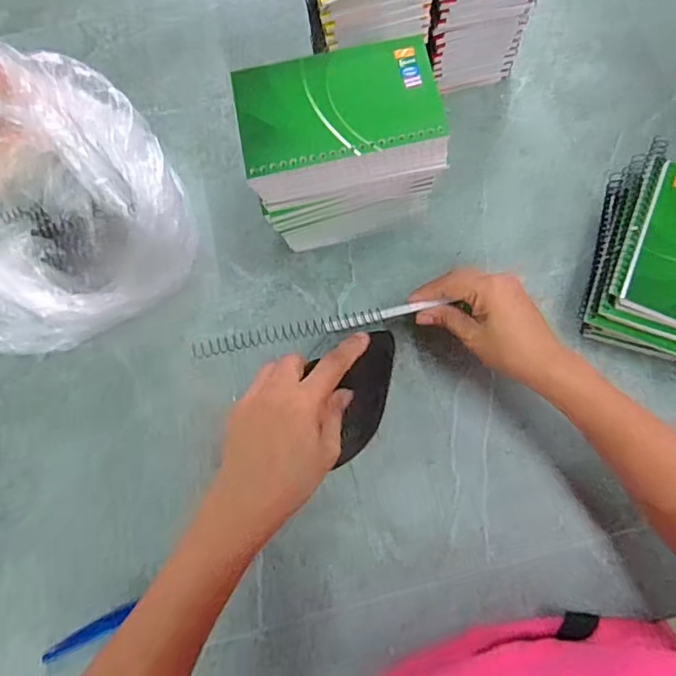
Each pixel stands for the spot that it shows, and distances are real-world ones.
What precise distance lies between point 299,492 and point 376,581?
0.168m

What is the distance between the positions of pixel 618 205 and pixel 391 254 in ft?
0.689

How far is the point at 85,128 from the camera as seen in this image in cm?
51.4

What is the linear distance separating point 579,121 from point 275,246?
34.2cm

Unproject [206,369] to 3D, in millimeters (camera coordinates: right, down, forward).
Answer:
(-116, 23, 510)

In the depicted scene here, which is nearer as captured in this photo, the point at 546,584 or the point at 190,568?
the point at 190,568

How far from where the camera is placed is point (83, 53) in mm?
611

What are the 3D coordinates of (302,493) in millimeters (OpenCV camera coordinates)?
(-19, 90, 343)

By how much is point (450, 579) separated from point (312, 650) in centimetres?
12.0

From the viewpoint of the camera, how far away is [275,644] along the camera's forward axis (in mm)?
470

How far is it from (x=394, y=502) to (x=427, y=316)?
165 millimetres

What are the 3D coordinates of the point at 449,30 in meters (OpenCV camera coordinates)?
(0.101, -0.279, 0.439)

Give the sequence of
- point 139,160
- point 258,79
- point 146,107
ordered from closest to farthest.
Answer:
point 258,79 < point 139,160 < point 146,107

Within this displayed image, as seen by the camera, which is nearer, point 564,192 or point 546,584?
point 546,584

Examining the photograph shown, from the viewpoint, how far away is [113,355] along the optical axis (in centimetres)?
53.0

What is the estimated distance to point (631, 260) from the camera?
39.6cm

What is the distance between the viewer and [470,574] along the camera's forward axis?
453 millimetres

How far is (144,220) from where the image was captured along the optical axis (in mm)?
488

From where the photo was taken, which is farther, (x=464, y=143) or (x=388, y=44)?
(x=464, y=143)

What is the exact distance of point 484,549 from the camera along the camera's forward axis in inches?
17.89

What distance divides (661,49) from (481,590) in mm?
568

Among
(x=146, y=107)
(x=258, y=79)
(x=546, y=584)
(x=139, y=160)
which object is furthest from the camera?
(x=146, y=107)

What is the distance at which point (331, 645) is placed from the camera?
461mm
